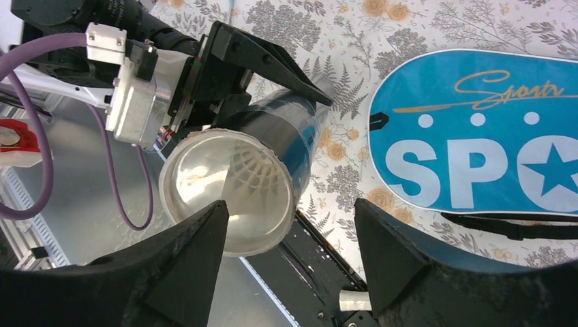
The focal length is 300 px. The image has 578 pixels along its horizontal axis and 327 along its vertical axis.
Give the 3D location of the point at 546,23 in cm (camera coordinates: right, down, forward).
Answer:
(36.6, -20.6, 41.8)

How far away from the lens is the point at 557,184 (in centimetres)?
39.1

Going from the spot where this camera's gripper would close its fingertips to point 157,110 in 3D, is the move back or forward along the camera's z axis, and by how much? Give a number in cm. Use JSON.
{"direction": "forward", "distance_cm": 3.6}

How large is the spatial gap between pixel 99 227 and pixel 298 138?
2.141 feet

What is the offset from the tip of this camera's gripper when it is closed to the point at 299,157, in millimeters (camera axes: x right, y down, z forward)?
(5, -23, 4)

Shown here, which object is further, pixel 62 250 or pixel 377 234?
pixel 62 250

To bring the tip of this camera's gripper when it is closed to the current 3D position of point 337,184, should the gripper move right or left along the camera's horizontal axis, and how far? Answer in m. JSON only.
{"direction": "right", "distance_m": 0.077}

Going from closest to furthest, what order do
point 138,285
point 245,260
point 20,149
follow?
point 138,285 → point 245,260 → point 20,149

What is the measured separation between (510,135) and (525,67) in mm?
96

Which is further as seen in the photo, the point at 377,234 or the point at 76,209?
the point at 76,209

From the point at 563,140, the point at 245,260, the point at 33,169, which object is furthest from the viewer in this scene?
the point at 33,169

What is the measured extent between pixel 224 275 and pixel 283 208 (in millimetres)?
455

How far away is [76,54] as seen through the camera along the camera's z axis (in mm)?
255

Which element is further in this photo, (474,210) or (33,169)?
(33,169)

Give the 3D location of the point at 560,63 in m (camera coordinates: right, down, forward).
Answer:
(0.363, -0.141, 0.395)

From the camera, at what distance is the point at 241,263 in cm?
53.1

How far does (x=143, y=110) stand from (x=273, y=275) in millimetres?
404

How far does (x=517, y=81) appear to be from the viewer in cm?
41.0

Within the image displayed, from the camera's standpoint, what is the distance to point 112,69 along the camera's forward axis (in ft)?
0.92

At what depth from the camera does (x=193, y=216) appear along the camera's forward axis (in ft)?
0.37

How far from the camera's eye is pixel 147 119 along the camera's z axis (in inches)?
7.27

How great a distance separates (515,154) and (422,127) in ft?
0.42

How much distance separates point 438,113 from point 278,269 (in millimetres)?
362

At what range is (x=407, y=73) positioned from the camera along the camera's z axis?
0.45 metres

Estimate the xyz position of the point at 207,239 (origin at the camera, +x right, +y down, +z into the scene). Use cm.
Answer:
(-3.2, 2.8, 11.3)

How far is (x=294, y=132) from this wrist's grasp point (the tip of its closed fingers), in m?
0.04

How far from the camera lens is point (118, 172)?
2.054 feet
